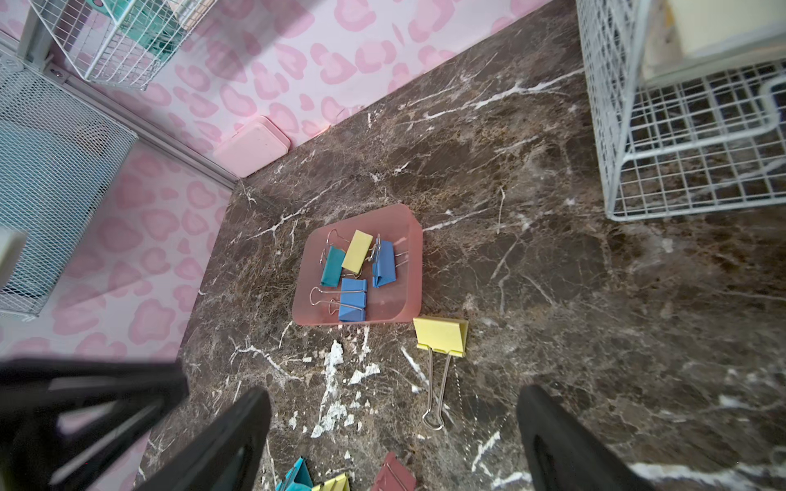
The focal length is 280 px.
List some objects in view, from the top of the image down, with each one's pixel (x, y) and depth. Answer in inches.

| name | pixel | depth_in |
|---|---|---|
| pink plastic box | [259, 143] | 25.0 |
| yellow binder clip | [357, 250] | 14.1 |
| blue binder clip | [384, 266] | 13.4 |
| blue binder clip | [331, 273] | 15.3 |
| pink plastic tray | [399, 300] | 13.1 |
| blue binder clip | [352, 303] | 13.6 |
| yellow binder clip | [447, 336] | 10.5 |

